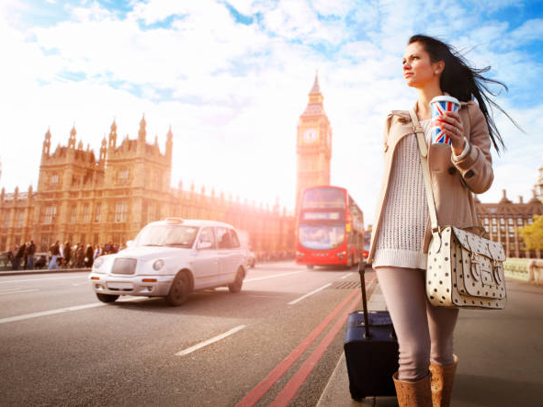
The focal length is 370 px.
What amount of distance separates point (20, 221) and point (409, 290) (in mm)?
61395

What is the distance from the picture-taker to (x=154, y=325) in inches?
202

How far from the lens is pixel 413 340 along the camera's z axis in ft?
5.36

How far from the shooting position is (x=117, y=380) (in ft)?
9.90

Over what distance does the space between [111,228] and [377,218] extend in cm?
4648

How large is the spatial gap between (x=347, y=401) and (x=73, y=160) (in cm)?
5362

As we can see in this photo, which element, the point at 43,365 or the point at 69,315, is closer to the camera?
the point at 43,365

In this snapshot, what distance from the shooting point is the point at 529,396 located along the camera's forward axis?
263cm

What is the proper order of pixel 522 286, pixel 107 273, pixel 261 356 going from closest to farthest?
pixel 261 356 → pixel 107 273 → pixel 522 286

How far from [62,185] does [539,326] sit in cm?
5306

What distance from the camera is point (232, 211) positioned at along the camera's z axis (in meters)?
57.7

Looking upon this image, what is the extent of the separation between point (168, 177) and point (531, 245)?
167 ft

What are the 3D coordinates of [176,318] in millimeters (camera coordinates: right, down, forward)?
(-1452, 1764, 5716)

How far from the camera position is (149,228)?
27.0ft

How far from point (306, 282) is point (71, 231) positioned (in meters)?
42.4

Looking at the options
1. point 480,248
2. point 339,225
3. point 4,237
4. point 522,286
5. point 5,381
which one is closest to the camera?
point 480,248

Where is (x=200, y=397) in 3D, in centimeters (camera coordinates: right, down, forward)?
(-51, 140, 270)

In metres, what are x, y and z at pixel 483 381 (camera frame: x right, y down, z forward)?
(1.66, 1.40, 2.92)

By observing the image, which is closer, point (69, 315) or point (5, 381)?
point (5, 381)

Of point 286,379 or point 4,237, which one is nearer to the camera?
point 286,379

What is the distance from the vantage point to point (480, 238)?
1631 millimetres

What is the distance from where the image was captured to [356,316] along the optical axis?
8.45ft

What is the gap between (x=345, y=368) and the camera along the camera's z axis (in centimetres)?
312
